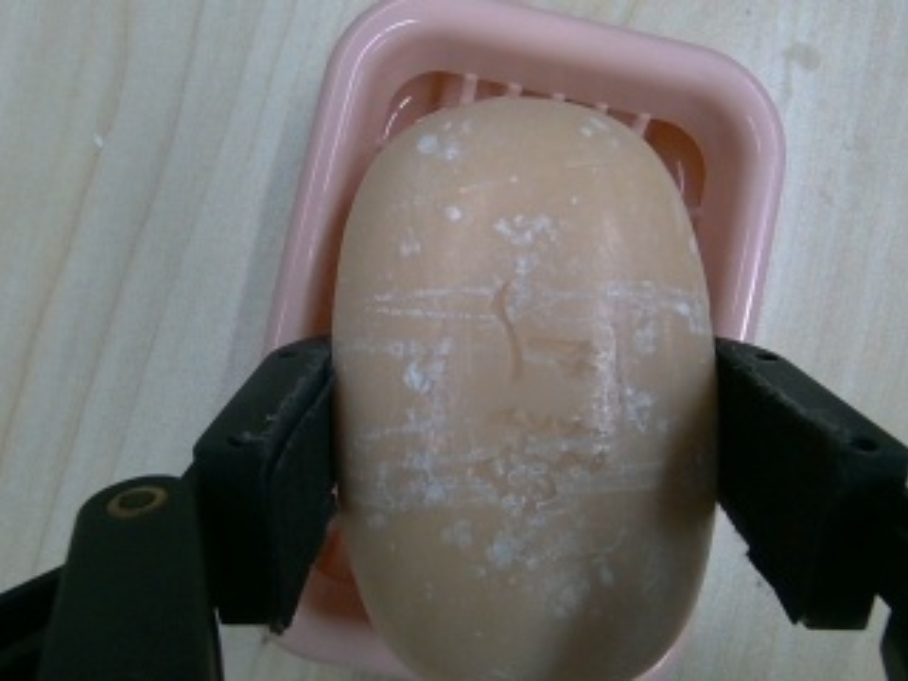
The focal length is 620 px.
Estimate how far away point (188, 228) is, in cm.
13.9
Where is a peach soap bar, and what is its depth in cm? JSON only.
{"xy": [523, 384], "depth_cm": 7.5}
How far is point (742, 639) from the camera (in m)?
0.144
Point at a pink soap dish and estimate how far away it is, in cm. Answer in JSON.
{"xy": [753, 134], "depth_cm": 11.2}
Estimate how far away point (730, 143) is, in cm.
11.4
